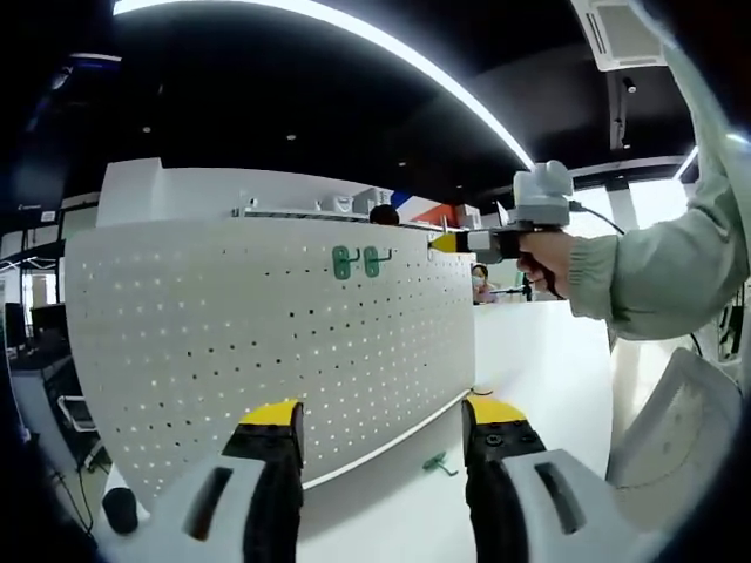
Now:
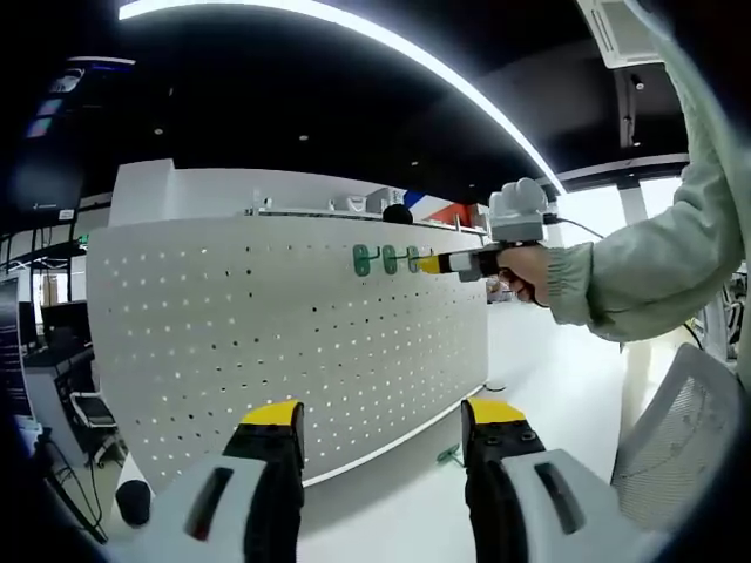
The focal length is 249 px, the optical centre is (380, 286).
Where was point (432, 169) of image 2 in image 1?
[420, 170]
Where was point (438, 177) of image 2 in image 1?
[425, 178]
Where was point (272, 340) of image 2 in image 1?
[251, 346]
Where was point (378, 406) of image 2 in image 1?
[361, 413]
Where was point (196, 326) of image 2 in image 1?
[176, 331]
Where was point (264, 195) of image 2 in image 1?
[250, 195]
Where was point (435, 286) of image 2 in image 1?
[419, 289]
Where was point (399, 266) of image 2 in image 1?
[381, 269]
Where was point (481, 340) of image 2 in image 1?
[467, 344]
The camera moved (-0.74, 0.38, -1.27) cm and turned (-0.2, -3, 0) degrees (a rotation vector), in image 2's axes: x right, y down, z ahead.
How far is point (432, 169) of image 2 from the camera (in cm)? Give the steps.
In image 1: (420, 170)
Lens distortion: too large to triangulate
Depth ≈ 342.6 cm
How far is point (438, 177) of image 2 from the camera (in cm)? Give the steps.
In image 1: (425, 178)
Lens distortion: too large to triangulate
Depth ≈ 371.6 cm
